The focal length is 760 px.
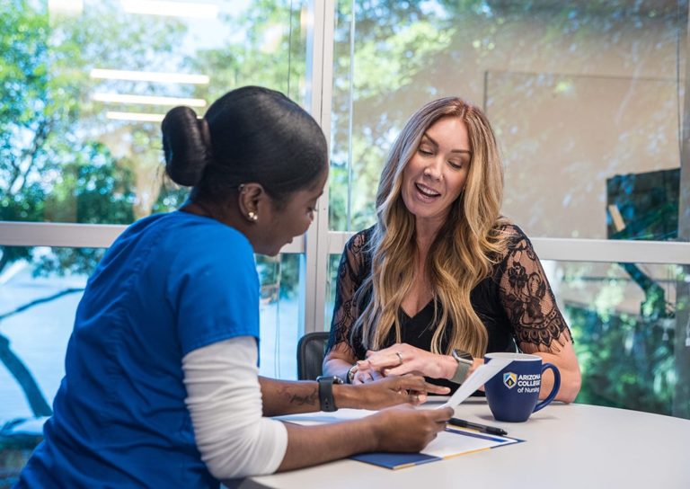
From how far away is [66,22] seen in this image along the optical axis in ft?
10.1

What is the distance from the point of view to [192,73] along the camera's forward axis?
3.21 metres

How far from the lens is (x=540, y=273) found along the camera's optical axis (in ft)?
7.18

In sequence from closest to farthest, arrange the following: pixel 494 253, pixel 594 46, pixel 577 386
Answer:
pixel 577 386 < pixel 494 253 < pixel 594 46

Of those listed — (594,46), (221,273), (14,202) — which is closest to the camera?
(221,273)

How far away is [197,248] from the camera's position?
1.22m

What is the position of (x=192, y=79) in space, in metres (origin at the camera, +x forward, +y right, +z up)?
(3.21, -0.64, 0.70)

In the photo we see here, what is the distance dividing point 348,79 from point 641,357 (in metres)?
1.95

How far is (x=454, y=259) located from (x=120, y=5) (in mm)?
1825

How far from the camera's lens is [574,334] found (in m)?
3.70

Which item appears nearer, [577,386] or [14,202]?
[577,386]

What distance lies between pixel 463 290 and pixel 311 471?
111 centimetres

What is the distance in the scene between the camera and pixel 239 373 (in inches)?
46.3

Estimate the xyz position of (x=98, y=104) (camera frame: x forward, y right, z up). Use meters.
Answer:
(3.12, -1.01, 0.57)

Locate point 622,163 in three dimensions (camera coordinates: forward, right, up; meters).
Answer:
(3.69, 1.35, 0.40)

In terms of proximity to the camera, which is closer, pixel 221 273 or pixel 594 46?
pixel 221 273

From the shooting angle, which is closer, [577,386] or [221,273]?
[221,273]

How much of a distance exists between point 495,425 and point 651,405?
242 cm

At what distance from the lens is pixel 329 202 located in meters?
3.23

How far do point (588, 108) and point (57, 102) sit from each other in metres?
2.42

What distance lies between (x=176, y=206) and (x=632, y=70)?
229 cm

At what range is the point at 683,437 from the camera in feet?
5.18

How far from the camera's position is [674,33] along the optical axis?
3738 millimetres
